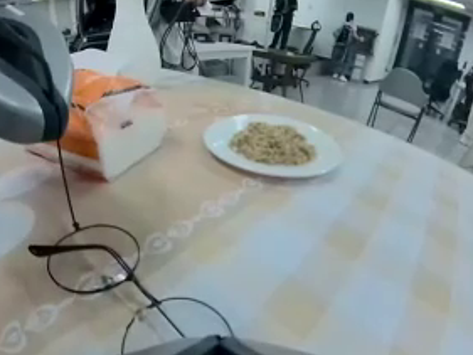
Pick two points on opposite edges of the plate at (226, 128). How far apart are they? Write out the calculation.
Physical size ~ 15.3 cm
Edges: (203, 138), (341, 153)
Apparent size = sqrt((341 - 203)**2 + (153 - 138)**2) = 139 px
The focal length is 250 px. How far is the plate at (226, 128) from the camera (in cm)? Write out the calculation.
Distance from the camera = focal length * physical size / apparent size = 250 * 15.3 / 139 = 27.5 cm
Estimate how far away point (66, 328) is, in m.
0.113
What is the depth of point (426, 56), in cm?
371.1
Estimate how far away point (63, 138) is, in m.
0.202
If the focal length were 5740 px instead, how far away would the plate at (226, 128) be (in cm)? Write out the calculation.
Distance from the camera = focal length * physical size / apparent size = 5740 * 15.3 / 139 = 631.8 cm
